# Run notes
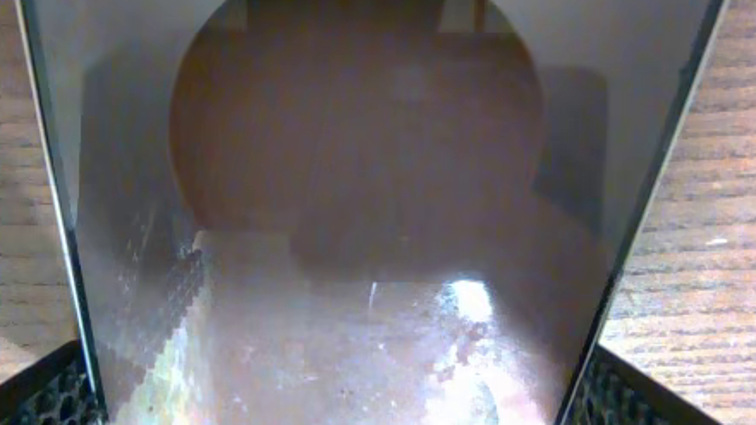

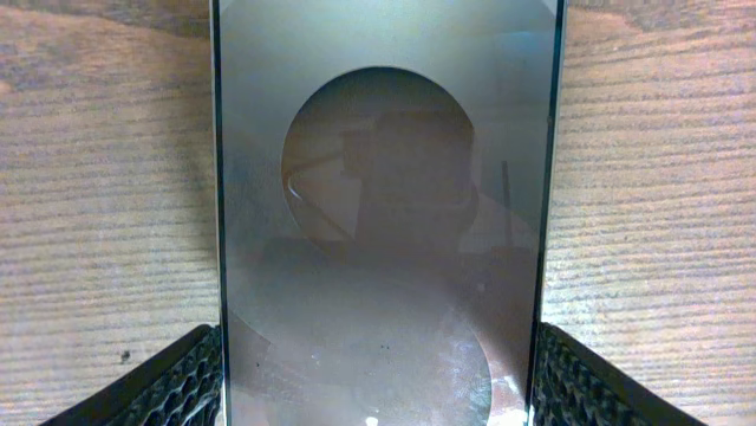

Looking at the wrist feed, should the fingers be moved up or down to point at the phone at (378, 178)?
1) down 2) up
2
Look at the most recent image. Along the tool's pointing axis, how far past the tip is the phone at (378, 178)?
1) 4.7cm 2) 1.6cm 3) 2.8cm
2
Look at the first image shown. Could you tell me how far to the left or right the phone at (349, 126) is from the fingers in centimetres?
Right 0.3cm.
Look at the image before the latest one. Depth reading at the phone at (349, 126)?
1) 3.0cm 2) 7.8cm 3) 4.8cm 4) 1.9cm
2
